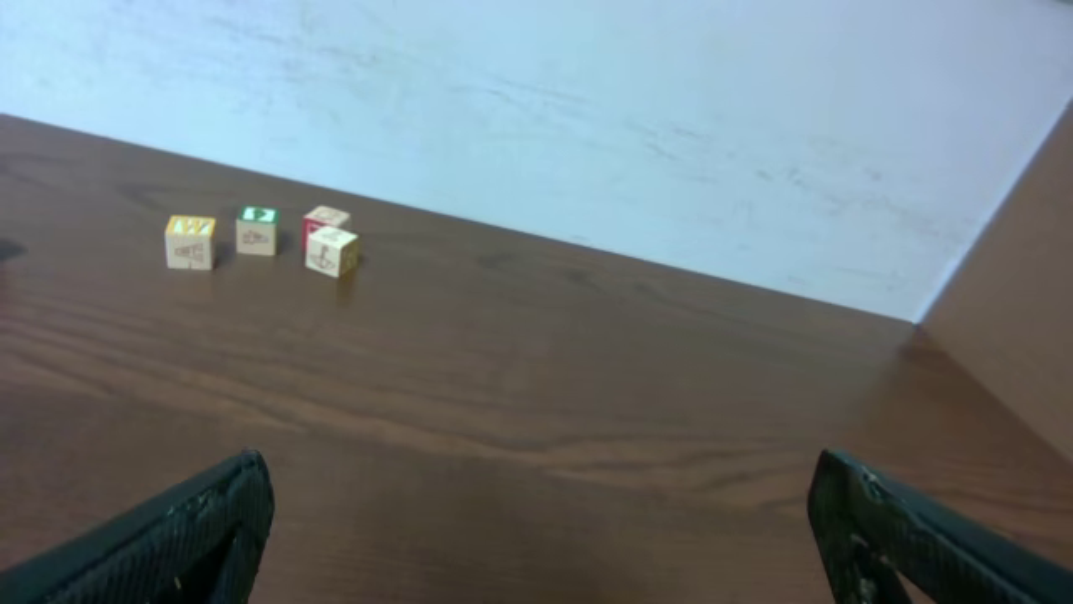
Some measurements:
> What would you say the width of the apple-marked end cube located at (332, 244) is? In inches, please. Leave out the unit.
1.6
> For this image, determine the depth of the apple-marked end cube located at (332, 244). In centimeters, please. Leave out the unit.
44.3
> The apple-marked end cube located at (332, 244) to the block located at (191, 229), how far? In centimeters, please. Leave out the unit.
10.0
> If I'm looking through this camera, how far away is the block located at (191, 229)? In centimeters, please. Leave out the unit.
40.3
